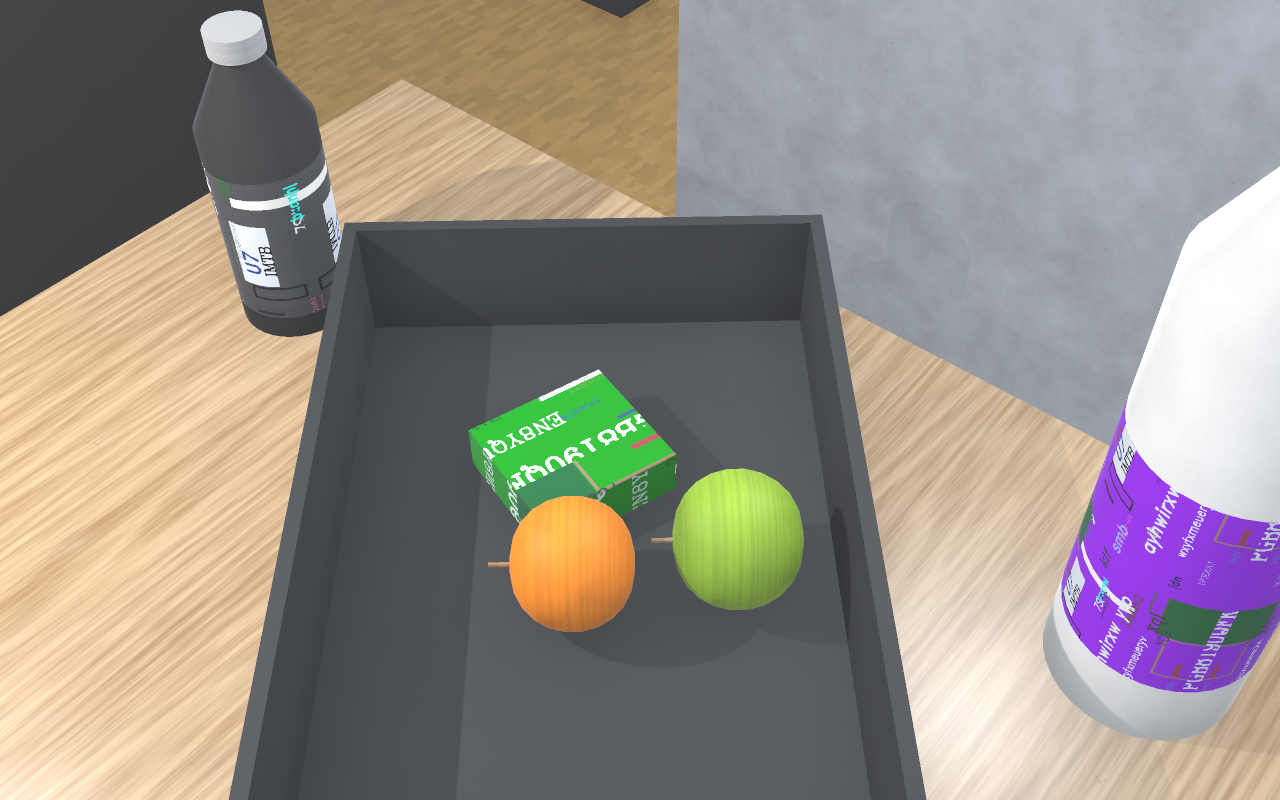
[request] What's nearer the camera in this picture, pixel (x=1279, y=56) or the bottle near (x=266, y=180)?
[reply] bottle near (x=266, y=180)
[request] If you stretched a string from the box near (x=574, y=450) straight to the bottle near (x=266, y=180), how long would it be? Use inches. Just the number.
[reply] 8
[request] closer one? the box near (x=574, y=450) / pixel (x=1214, y=548)
[reply] pixel (x=1214, y=548)
[request] What is the direct line distance between pixel (x=722, y=564) and pixel (x=1279, y=56)? Use inches. Just the number.
[reply] 22
[request] Quick one: depth of pixel (x=722, y=564)? Use inches. Just the number.
[reply] 24
[request] Find the distance between pixel (x=317, y=234) and the camera. Use inches. Just the number.
[reply] 30
